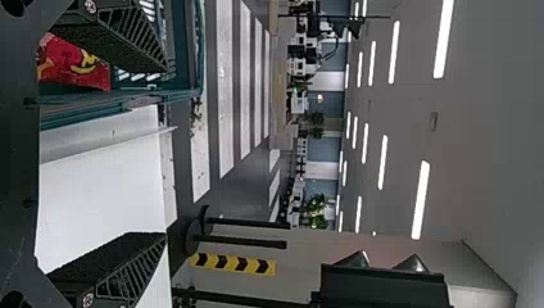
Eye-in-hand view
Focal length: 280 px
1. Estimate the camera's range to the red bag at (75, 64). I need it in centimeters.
approximately 32.6 cm
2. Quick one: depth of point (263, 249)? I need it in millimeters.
approximately 2703 mm
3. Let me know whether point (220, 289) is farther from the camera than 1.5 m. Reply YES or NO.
YES
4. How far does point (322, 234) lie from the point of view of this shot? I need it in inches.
approximately 119.4 in
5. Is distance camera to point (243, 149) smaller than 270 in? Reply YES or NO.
YES
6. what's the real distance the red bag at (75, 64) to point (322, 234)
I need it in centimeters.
approximately 298.8 cm
